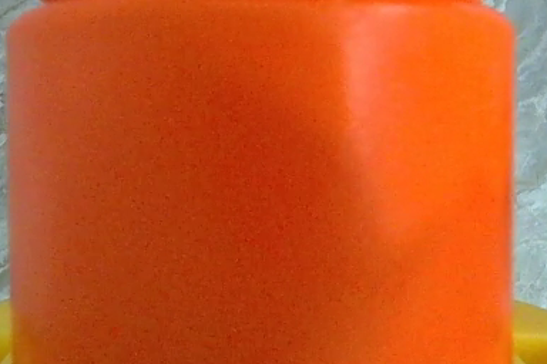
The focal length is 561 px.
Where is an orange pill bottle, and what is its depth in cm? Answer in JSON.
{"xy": [263, 213], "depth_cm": 4.6}
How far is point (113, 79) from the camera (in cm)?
4.7
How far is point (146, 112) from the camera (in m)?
0.047
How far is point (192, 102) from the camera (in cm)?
4.6
